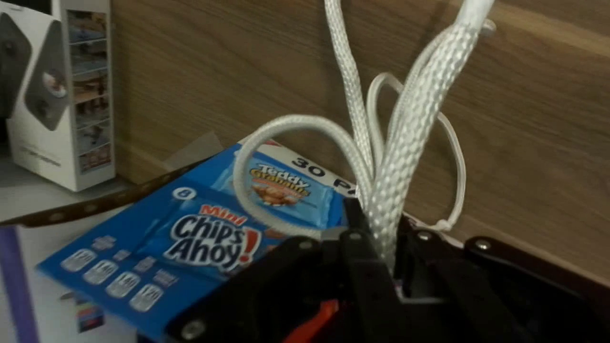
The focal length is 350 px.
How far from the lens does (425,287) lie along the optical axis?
0.109 meters

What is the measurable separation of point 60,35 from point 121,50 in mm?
63

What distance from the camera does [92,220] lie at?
0.694ft

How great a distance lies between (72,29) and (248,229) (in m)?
0.306

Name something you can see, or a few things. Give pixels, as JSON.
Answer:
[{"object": "white ropes", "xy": [425, 119]}]

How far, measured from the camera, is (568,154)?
276mm

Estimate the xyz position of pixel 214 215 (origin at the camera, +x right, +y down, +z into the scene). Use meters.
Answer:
(-0.061, 0.027, 0.231)

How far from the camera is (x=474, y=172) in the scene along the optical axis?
30.9 centimetres

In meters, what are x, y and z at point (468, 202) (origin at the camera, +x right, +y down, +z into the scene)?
(0.148, 0.027, 0.320)

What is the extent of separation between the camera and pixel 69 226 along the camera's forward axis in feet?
0.664

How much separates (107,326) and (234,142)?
212mm

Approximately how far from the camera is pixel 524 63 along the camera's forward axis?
26.5cm

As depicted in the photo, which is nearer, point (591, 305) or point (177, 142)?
point (591, 305)

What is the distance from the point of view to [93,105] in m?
0.413

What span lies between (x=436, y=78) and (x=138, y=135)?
1.330 feet

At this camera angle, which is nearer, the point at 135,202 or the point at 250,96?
the point at 135,202

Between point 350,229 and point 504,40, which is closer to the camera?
point 350,229

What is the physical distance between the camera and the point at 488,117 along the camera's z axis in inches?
11.34
